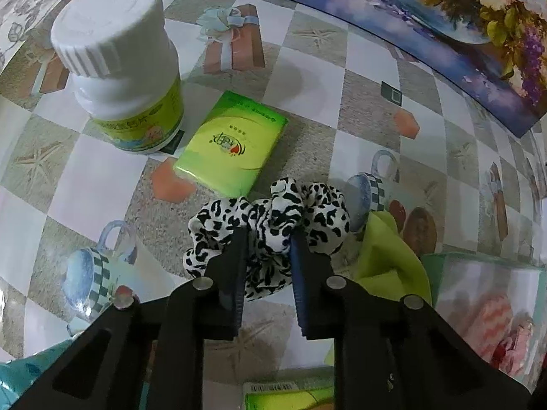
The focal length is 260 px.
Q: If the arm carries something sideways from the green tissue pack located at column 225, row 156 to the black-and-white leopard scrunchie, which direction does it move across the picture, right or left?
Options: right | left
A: right
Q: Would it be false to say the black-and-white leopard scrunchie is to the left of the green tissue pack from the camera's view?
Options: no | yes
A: yes
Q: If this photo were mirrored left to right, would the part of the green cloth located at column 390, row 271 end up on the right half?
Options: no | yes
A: no
